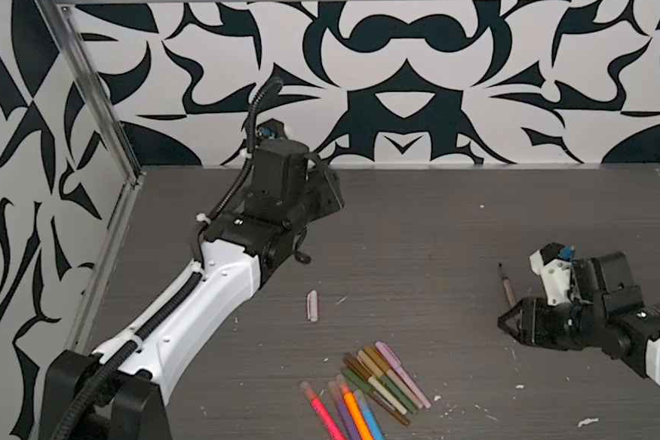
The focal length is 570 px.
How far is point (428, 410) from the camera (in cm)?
89.4
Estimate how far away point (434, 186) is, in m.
1.271
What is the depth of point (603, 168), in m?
1.262
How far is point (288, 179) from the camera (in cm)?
65.7
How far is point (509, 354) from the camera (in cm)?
95.8
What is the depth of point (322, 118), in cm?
117.2
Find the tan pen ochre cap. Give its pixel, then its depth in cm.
(366, 348), 95.5 cm
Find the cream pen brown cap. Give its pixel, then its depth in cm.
(349, 359), 94.3 cm
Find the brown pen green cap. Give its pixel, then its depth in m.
(360, 385), 0.915 m
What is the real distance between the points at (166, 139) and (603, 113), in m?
0.914
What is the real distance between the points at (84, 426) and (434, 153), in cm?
92.5
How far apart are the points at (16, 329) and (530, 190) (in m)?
0.986
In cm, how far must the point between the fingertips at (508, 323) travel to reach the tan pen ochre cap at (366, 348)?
23.9
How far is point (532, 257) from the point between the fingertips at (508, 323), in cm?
11.1
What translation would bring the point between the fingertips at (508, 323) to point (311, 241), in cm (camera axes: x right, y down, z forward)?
-28.8, -12.7, -10.2
